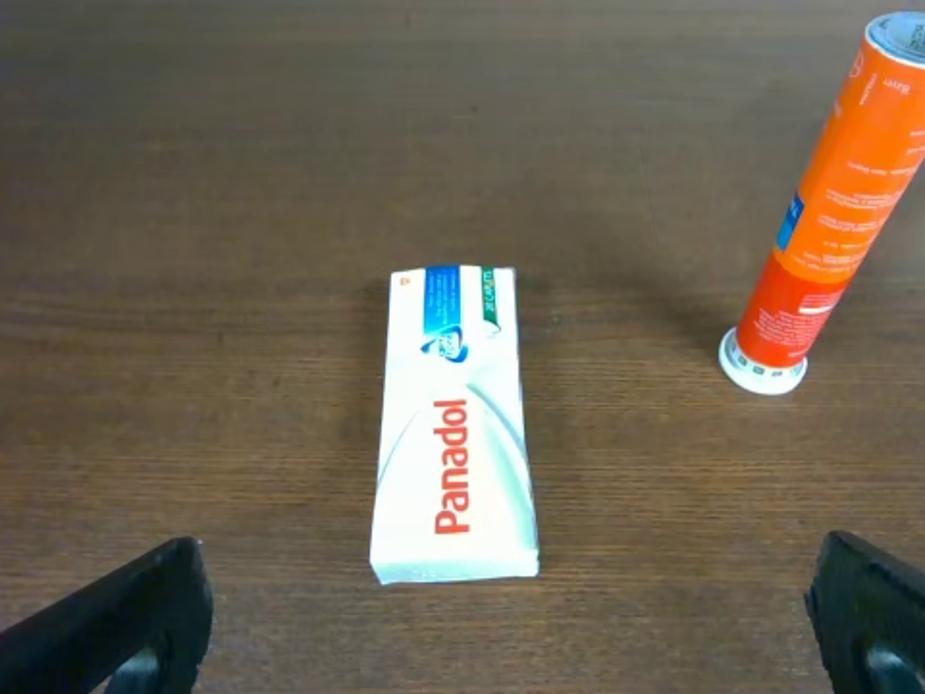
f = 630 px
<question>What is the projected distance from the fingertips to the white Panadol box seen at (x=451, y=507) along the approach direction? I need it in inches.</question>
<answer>3.3 inches</answer>
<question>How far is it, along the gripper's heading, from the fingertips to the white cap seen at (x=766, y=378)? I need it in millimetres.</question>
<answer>149 millimetres</answer>
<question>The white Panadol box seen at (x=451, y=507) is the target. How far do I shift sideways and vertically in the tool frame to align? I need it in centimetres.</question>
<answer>2.0 centimetres to the left / 5.9 centimetres down</answer>
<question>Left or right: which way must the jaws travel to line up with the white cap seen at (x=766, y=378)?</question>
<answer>Right</answer>
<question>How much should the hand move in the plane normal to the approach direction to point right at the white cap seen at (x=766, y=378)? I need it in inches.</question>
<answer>3.9 inches to the right / 1.9 inches down</answer>
